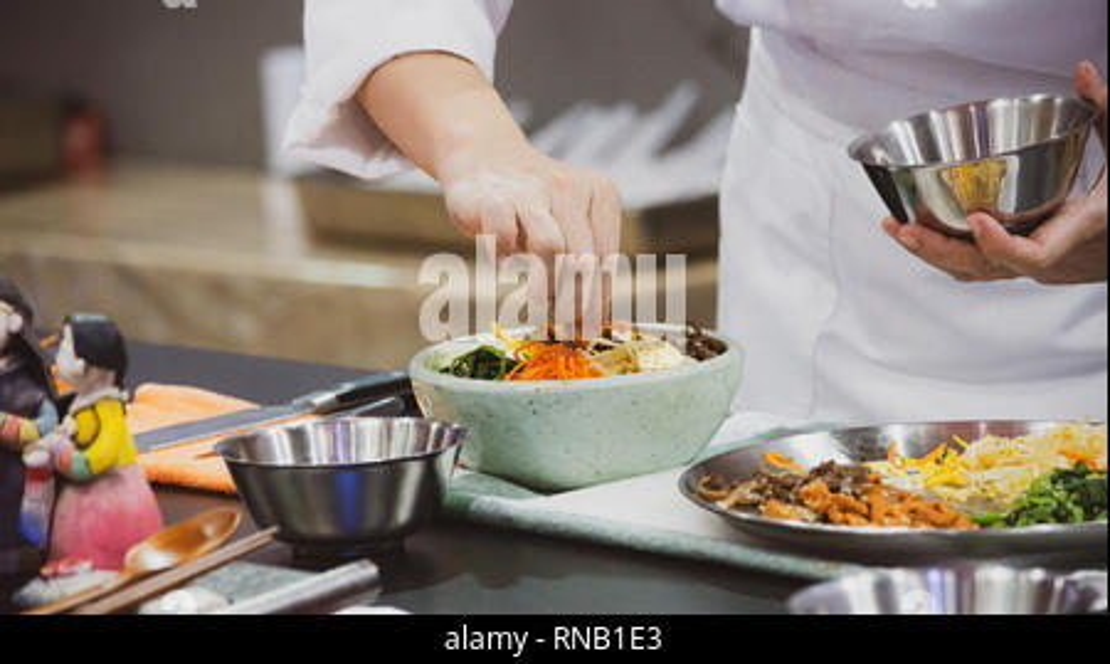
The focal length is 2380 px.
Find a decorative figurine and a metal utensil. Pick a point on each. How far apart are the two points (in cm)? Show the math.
Decorative figurine: at (97, 452), depth ≈ 118.3 cm
Metal utensil: at (282, 410), depth ≈ 153.1 cm
Difference in the image plane ≈ 5.3 cm
Depth difference = 153.1 − 118.3 = 34.8 cm
Total distance = √(difference in the image plane² + depth difference²) = √(5.3² + 34.8²) = 35.2 cm
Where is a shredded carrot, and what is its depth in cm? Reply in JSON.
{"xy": [551, 364], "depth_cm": 139.9}
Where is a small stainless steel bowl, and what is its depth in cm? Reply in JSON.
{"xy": [955, 593], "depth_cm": 108.0}
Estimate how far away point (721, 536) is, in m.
1.26
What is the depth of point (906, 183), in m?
1.32
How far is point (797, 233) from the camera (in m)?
1.96
